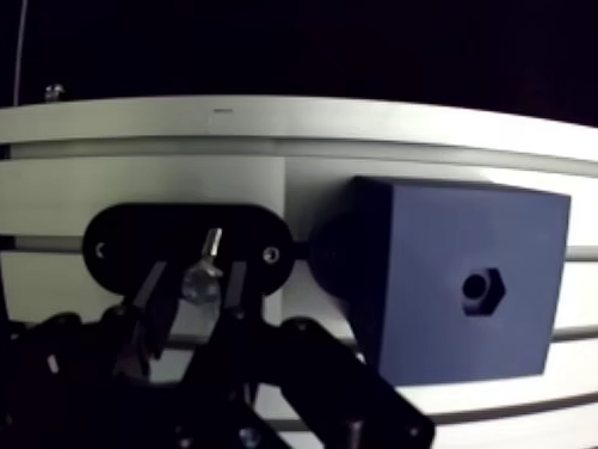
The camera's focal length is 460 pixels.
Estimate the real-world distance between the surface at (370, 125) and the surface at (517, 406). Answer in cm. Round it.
20 cm
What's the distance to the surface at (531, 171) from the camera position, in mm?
222 mm
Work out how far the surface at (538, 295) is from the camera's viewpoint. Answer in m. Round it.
0.16 m
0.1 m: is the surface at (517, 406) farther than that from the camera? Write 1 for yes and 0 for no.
1
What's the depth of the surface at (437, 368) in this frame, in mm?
160 mm
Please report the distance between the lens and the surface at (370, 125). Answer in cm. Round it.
21 cm
